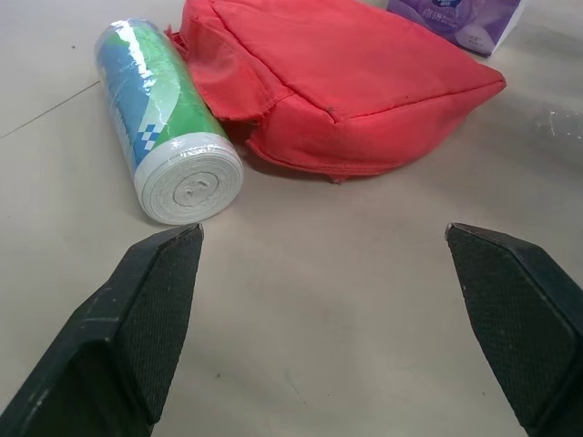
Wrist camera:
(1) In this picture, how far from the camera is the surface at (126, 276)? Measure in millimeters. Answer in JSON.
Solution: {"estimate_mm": 67}
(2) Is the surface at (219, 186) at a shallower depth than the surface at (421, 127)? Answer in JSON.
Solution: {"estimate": true}
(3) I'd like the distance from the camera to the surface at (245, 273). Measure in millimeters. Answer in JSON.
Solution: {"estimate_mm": 163}
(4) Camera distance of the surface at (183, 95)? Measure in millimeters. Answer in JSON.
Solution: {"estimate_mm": 181}
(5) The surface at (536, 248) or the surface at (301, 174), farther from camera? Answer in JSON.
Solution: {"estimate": "surface at (301, 174)"}
